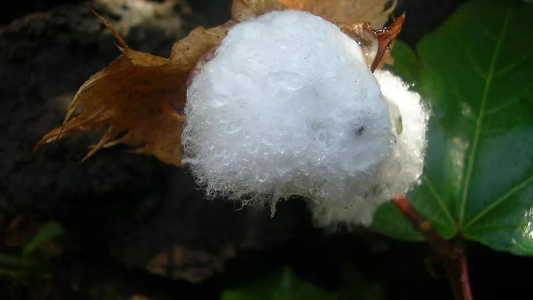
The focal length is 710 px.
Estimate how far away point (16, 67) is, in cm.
20.4
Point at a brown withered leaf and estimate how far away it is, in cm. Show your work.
Location: (139, 97)
Endpoints: (36, 146), (226, 28)
Apparent size = sqrt((226 - 36)**2 + (146 - 28)**2) = 224 px
Real size ~ 5.1 cm
Depth = focal length * real size / apparent size = 710 * 5.1 / 224 = 16.2 cm
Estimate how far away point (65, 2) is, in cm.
21.8
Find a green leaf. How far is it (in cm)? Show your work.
Location: (43, 237)
Endpoints: (22, 252), (59, 225)
Apparent size = sqrt((59 - 22)**2 + (252 - 225)**2) = 46 px
Real size ~ 1.4 cm
Depth = focal length * real size / apparent size = 710 * 1.4 / 46 = 21.6 cm
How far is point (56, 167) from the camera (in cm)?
20.4
